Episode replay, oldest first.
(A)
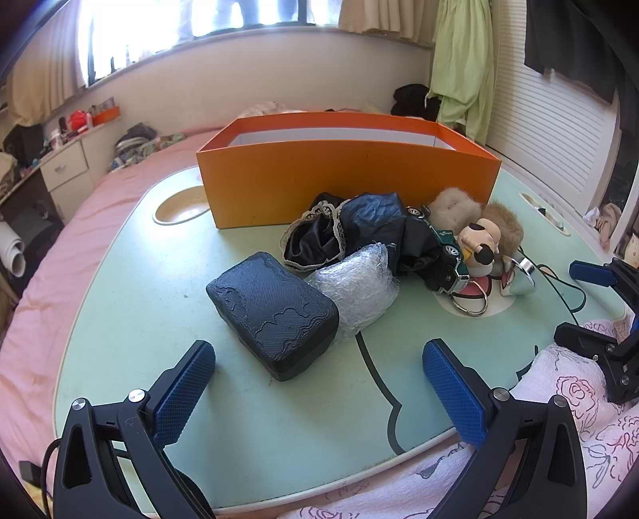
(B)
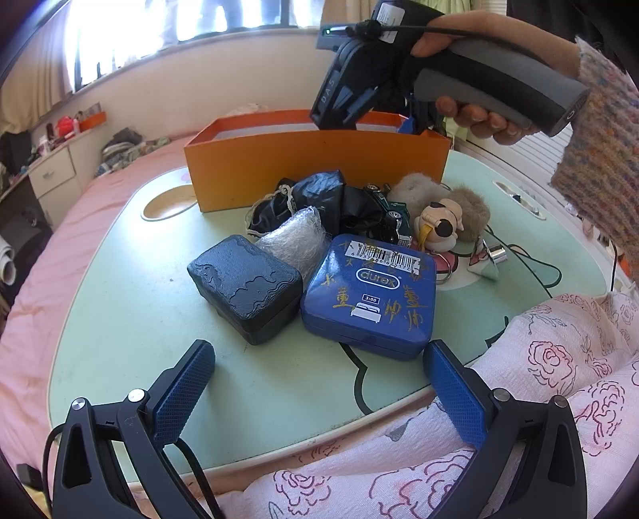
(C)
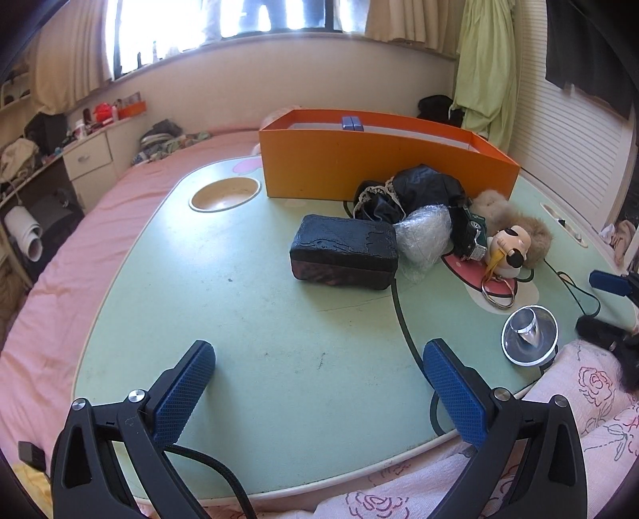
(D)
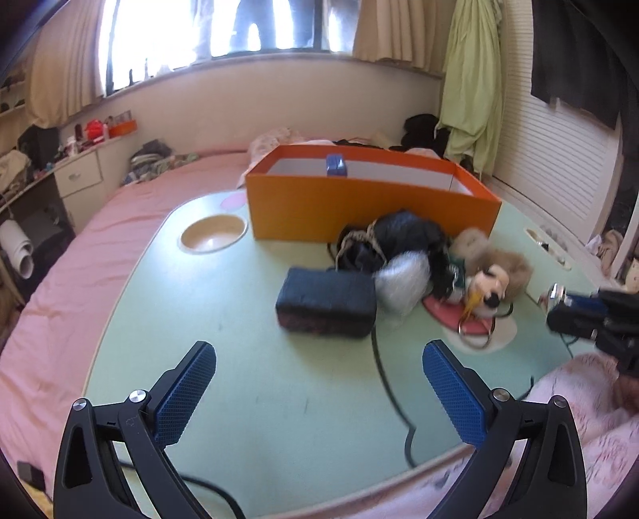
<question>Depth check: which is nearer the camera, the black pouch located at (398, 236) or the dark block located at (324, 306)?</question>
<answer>dark block</answer>
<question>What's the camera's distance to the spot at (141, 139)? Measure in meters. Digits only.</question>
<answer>0.992</answer>
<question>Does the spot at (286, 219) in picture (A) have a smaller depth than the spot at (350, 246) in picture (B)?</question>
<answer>no</answer>
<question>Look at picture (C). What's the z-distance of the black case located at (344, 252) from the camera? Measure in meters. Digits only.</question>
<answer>0.124</answer>
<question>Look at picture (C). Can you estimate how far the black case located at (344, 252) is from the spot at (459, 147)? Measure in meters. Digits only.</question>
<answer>0.262</answer>
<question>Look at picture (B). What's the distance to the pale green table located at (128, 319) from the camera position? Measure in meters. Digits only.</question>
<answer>0.133</answer>
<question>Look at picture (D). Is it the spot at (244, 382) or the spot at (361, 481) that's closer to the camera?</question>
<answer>spot at (361, 481)</answer>
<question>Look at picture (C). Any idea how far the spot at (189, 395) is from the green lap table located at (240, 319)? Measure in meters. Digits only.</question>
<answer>0.057</answer>
